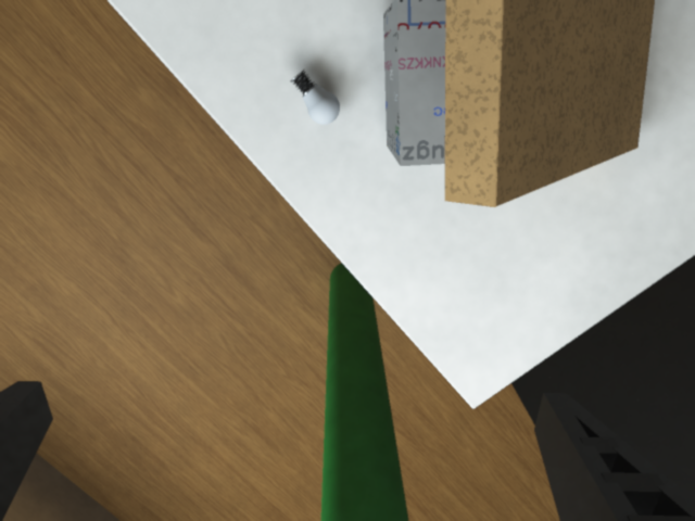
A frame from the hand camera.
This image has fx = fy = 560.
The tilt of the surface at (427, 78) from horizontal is 0 degrees.
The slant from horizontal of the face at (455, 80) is 43 degrees.
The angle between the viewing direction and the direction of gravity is 19 degrees.
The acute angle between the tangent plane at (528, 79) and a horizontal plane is 47 degrees.
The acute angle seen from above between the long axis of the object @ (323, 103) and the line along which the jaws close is 49 degrees.
